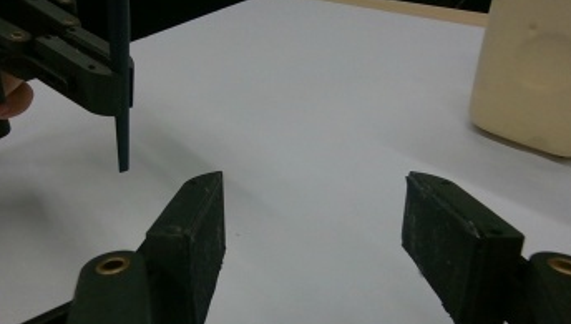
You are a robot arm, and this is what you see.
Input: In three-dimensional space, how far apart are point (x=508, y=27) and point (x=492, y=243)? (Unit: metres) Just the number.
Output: 0.190
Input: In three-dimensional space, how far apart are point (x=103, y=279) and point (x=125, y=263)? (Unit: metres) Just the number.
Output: 0.005
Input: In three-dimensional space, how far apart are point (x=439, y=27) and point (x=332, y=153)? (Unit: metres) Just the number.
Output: 0.263
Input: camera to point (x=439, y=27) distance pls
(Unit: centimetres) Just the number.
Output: 42.6
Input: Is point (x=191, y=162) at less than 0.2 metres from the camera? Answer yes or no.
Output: No
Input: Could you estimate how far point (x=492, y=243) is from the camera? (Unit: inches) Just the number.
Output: 2.7
